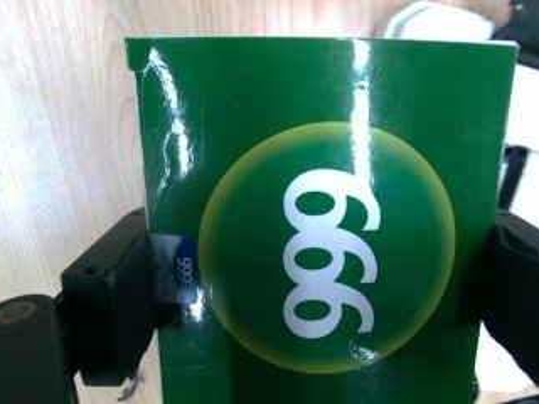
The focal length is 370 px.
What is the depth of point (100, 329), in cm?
6.6
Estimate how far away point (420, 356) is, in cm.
8.4
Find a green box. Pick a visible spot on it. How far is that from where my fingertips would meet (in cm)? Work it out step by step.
Where the fingertips would meet: pixel (314, 223), depth ≈ 11.2 cm
Green box: pixel (322, 140), depth ≈ 7.2 cm
Ahead = object depth − fingertip depth = 7.2 − 11.2 = -4.0 cm
Right of the fingertips ≈ -0.2 cm
Down from the fingertips ≈ -1.9 cm
Distance = √(ahead² + right² + down²) = √((-4.0)² + (-0.2)² + (-1.9)²) = 4.4 cm
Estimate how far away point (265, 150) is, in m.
0.07
